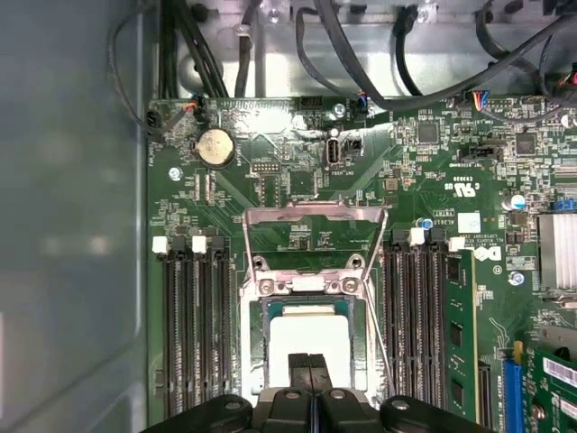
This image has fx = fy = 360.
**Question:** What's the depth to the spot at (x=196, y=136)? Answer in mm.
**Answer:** approximately 200 millimeters

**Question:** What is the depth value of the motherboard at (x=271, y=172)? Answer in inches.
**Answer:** approximately 8.1 inches

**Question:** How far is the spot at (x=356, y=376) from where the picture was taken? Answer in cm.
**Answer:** approximately 19.9 centimeters

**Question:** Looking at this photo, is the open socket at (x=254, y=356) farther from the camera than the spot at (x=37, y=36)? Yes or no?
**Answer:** yes

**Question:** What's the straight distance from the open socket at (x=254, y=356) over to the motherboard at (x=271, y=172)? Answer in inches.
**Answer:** approximately 4.1 inches

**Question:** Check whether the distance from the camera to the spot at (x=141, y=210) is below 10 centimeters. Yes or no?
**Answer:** no

